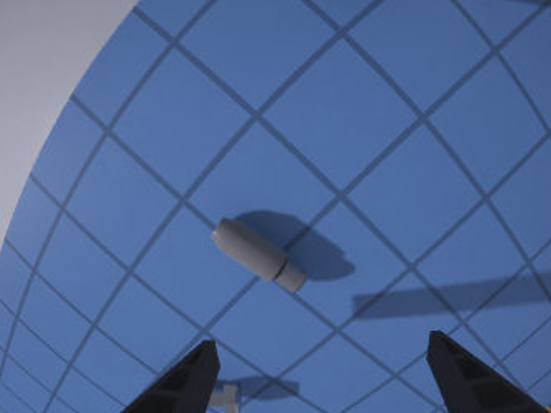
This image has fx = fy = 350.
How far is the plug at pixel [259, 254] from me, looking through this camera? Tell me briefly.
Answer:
It's roughly 14.8 centimeters from the lens.
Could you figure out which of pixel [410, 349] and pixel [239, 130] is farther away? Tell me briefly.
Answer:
Pixel [410, 349], I'd say.
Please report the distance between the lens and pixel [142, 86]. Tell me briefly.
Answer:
The depth is 14.7 centimeters.
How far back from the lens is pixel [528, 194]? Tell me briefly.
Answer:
Around 14.5 centimeters.
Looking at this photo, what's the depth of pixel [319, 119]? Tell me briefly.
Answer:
I'd estimate 14.6 centimeters.
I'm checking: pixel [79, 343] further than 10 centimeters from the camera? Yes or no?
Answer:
Yes.
